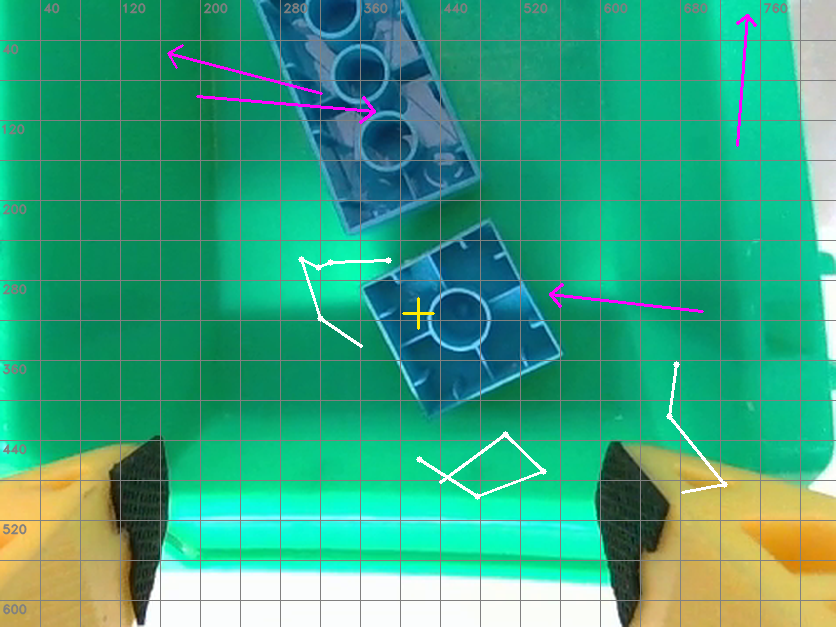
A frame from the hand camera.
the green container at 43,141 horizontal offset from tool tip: 2.1 inches left
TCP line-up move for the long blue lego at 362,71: 0.1 inches left, 1.4 inches up
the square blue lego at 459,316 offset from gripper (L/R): 0.7 inches right
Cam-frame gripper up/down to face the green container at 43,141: Up
